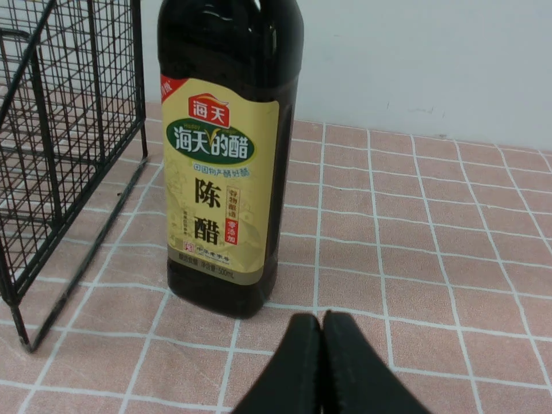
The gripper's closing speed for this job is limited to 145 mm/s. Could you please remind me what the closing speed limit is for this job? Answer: The closing speed limit for this job is 145 mm/s.
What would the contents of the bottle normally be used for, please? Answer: Seasoning food
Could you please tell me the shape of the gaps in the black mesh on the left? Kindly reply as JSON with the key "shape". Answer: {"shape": "rectangular"}
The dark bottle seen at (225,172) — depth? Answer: It's about 10.6 in away.
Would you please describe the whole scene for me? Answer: A dark bottle with a yellow and green label printed with Chinese characters stands on a pinkish-brown tiled surface with pale grout lines. A black wire mesh frame is on the left, and a plain pale wall is behind. Part of a dark gripper shows at the bottom edge.
